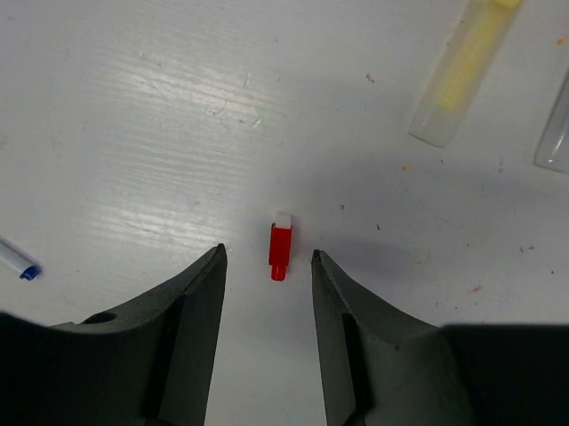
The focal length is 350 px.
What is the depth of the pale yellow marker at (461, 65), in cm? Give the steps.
Actual span ≈ 2.5 cm
Endpoints: (443, 56), (482, 75)
Span in the image = √((482 - 443)² + (75 - 56)²) = 43 px
Depth = focal length · actual span / span in the image = 350 · 2.5 / 43 = 20.3 cm
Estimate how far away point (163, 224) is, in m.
0.216
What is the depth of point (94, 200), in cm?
21.3
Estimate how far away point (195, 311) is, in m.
0.095
